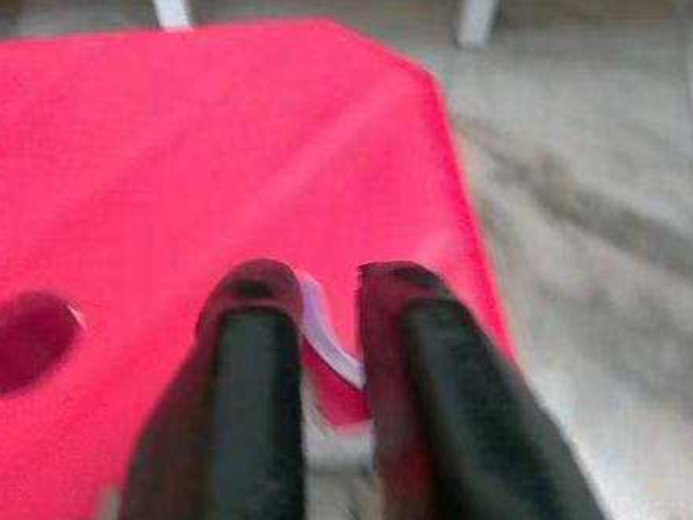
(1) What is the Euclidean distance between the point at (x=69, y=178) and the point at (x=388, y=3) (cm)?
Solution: roughly 82.9 cm
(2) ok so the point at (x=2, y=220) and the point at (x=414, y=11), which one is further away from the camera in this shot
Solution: the point at (x=414, y=11)
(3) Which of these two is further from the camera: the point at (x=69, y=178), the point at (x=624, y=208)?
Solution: the point at (x=624, y=208)
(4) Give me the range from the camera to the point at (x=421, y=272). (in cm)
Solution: roughly 9.3 cm
